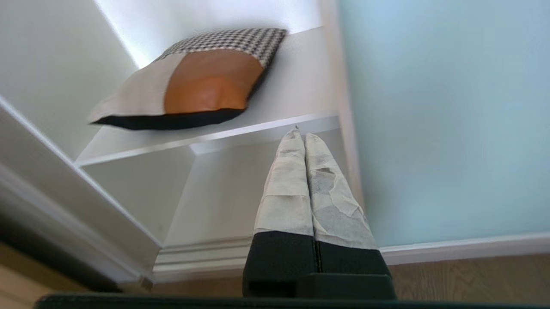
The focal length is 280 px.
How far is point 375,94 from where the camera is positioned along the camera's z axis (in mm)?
471

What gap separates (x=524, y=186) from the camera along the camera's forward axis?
1.956 ft

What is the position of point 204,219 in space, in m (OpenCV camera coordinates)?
(-0.271, 0.241, 1.044)

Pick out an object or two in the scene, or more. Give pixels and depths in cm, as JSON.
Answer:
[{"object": "cushion", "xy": [206, 81], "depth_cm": 59.4}]

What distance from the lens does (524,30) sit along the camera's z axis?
389mm

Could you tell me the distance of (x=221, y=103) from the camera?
0.582 m

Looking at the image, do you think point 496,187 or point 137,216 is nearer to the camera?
point 496,187

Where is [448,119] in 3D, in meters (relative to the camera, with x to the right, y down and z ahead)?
(0.310, -0.066, 0.494)

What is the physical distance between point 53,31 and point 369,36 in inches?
32.74

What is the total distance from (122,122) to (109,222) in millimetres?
346

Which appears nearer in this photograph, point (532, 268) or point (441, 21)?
point (441, 21)

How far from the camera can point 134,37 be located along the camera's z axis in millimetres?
963

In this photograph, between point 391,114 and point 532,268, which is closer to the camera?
point 391,114

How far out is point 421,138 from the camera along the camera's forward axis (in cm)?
52.6

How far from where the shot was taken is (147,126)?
682mm

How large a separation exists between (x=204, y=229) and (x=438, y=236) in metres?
0.753

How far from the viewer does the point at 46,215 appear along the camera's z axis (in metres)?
0.725

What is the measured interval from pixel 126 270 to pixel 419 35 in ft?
3.395
